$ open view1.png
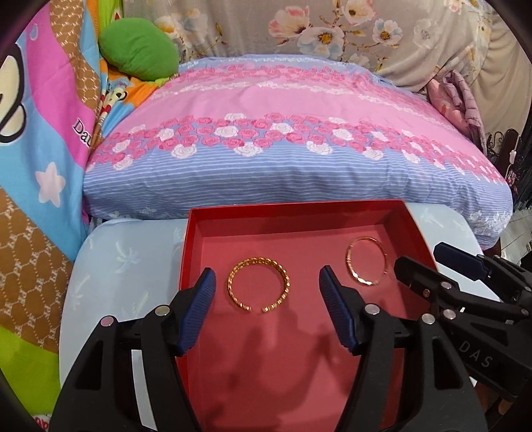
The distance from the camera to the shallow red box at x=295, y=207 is twenty centimetres.
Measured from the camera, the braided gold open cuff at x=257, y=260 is twenty-one centimetres away.
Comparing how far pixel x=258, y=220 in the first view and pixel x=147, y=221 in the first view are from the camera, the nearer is pixel x=258, y=220 in the first view.
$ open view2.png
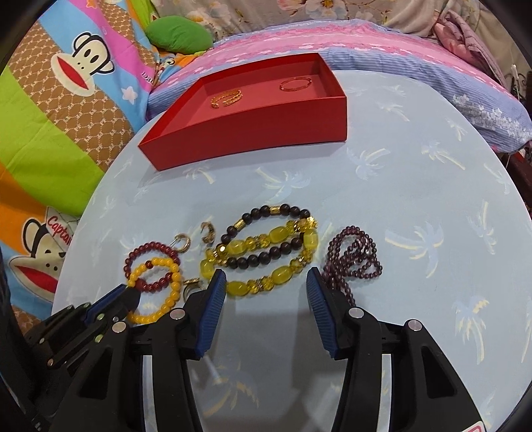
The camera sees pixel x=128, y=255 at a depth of eighteen centimetres.
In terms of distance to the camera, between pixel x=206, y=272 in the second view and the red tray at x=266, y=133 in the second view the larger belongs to the red tray at x=266, y=133 in the second view.
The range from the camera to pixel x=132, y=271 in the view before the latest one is nineteen centimetres.
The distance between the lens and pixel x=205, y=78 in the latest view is thirty-three centimetres.
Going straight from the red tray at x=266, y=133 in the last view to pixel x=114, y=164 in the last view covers thirty-five centimetres.
